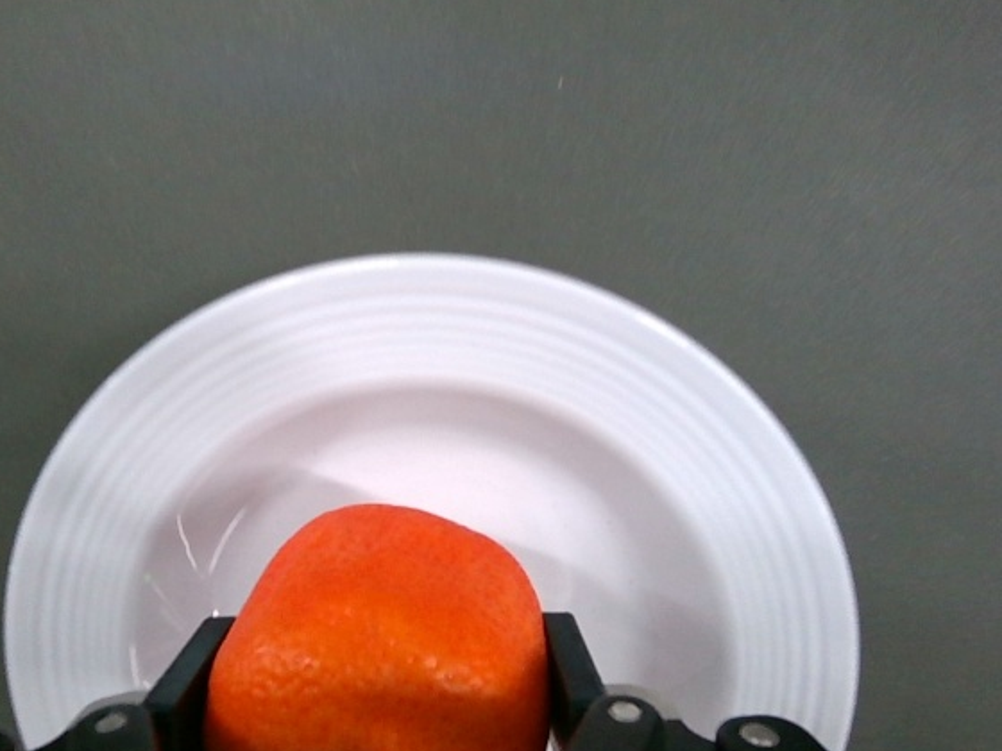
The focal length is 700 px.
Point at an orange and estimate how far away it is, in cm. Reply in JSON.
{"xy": [380, 691], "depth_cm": 11.0}
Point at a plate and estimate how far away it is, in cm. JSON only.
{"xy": [498, 396], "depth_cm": 17.3}
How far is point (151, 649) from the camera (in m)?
0.194
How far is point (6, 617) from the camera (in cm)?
18.2
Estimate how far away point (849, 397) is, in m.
0.193
